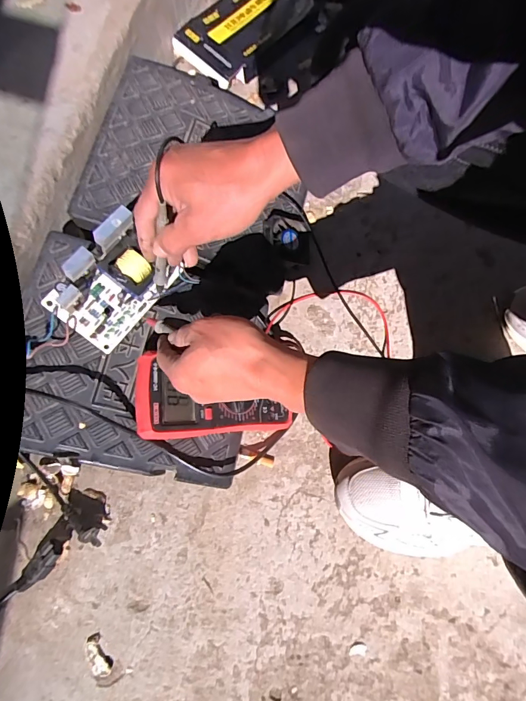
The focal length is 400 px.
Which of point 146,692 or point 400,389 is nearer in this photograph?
point 400,389

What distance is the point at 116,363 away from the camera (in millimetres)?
448

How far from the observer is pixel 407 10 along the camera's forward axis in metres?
0.243

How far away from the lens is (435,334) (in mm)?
541

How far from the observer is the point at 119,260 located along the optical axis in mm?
427

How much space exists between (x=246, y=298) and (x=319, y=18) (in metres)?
0.500

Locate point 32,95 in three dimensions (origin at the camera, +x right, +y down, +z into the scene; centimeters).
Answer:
(-27.2, -30.2, 47.1)

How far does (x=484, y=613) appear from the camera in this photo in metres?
0.450

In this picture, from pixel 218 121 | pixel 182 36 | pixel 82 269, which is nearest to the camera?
pixel 82 269

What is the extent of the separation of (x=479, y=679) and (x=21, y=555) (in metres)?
0.537

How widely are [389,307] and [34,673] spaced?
0.600m

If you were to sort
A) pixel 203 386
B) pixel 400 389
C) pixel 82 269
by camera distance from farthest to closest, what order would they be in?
pixel 82 269 > pixel 203 386 > pixel 400 389

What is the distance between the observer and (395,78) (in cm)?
24.7

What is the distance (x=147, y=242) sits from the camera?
0.359 meters

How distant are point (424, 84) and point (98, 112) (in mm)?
414

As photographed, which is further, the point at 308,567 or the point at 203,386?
the point at 308,567

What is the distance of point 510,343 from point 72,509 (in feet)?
1.960

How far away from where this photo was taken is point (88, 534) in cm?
45.4

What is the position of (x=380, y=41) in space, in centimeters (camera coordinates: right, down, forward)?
(7.4, -19.5, 25.2)

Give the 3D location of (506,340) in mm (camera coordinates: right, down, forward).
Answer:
(326, -14, 536)

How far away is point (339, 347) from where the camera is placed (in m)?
0.542

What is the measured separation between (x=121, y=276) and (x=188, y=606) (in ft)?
1.240
